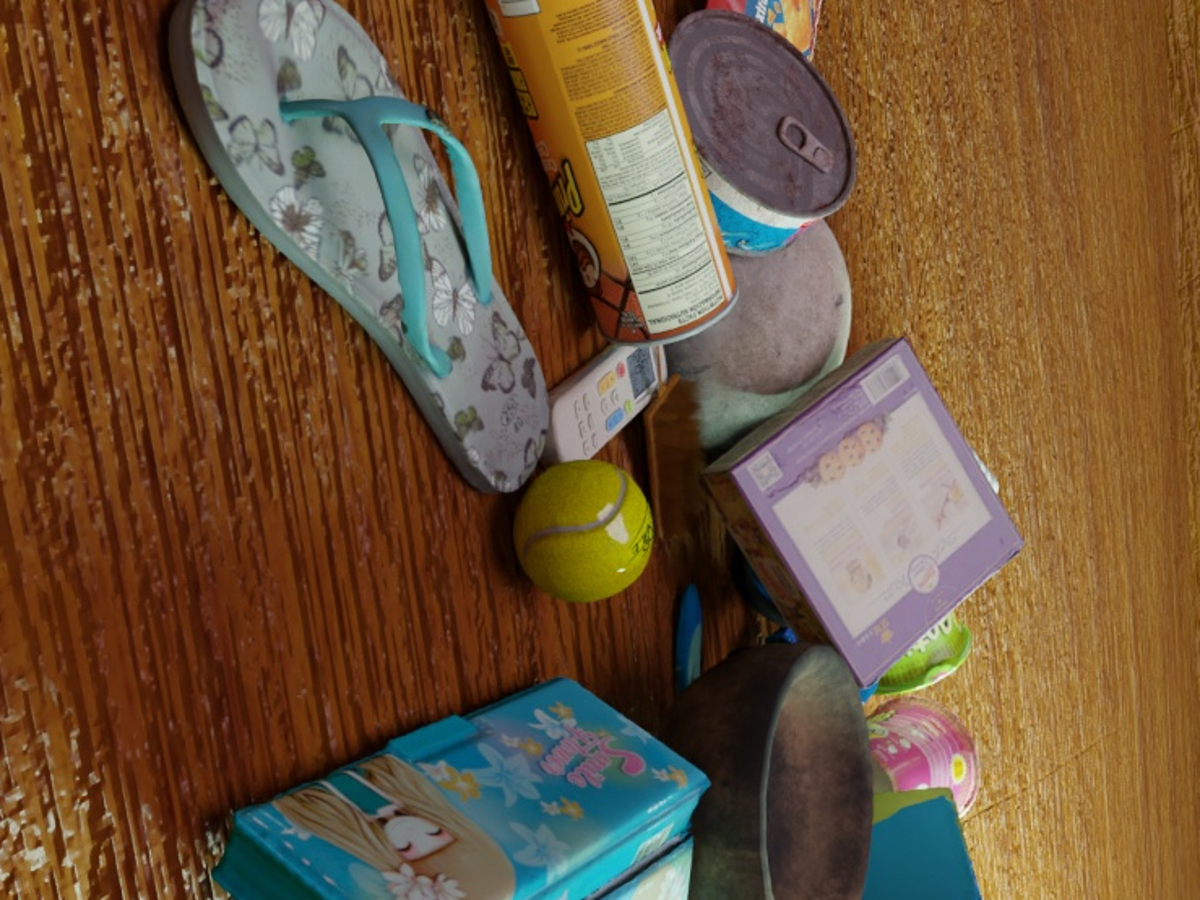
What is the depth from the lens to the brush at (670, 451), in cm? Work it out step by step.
Edges: (669, 375), (686, 548)
Actual size parallel to the image plane ≈ 9.4 cm
Size in the image = √((686 − 669)² + (548 − 375)²) = 174 px
Focal length ≈ 1490 px
Distance = focal length × actual size ÷ size in the image = 1490 × 9.4 ÷ 174 = 80.5 cm
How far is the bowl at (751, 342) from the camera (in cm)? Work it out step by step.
Edges: (671, 375), (844, 254)
Actual size parallel to the image plane ≈ 12.5 cm
Size in the image = √((844 − 671)² + (375 − 254)²) = 211 px
Distance = focal length × actual size ÷ size in the image = 1490 × 12.5 ÷ 211 = 88.3 cm
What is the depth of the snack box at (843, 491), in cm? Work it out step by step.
Edges: (791, 406), (949, 615)
Actual size parallel to the image plane ≈ 14.7 cm
Size in the image = √((949 − 791)² + (615 − 406)²) = 262 px
Distance = focal length × actual size ÷ size in the image = 1490 × 14.7 ÷ 262 = 83.6 cm
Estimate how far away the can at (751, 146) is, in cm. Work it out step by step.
Edges: (714, 9), (784, 247)
Actual size parallel to the image plane ≈ 13.5 cm
Size in the image = √((784 − 714)² + (247 − 9)²) = 248 px
Distance = focal length × actual size ÷ size in the image = 1490 × 13.5 ÷ 248 = 81.1 cm
